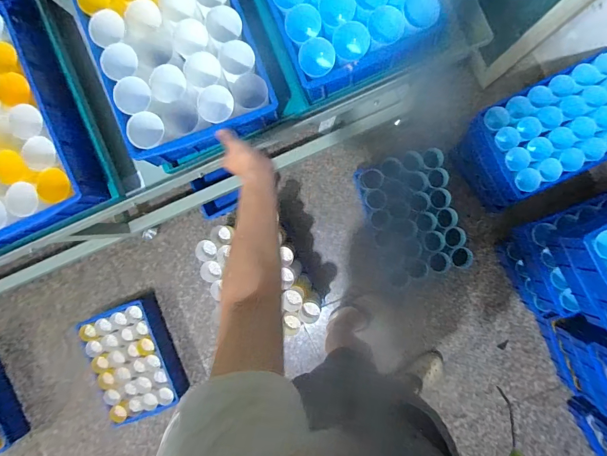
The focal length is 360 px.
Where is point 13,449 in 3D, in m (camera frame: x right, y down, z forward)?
(-1.279, 0.976, 1.648)

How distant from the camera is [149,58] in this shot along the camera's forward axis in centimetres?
63.0

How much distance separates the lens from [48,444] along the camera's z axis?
5.380 ft

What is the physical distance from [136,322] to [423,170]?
1136 millimetres

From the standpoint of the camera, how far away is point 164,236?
139.5 centimetres

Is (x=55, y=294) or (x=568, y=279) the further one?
(x=55, y=294)

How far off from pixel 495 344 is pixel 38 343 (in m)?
1.835

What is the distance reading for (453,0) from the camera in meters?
1.125

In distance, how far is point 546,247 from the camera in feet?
3.073

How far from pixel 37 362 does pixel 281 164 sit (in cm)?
132.5

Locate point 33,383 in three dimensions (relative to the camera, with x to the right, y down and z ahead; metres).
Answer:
(-1.158, 0.667, 1.596)

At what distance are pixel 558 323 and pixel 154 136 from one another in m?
1.253

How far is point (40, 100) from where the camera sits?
2.262 feet

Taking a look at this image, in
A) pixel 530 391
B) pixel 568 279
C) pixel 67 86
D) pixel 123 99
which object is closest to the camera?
pixel 123 99

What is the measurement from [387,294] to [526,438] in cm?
80.5

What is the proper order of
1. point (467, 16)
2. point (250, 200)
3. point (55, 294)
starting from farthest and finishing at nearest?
point (55, 294)
point (467, 16)
point (250, 200)

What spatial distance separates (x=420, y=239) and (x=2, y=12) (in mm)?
1080

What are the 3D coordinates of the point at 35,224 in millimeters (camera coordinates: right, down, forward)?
(-505, -8, 697)

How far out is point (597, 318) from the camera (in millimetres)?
868

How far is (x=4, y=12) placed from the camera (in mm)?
681

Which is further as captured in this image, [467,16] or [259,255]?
[467,16]

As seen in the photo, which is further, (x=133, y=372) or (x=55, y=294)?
(x=55, y=294)

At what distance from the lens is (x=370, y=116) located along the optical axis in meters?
1.183
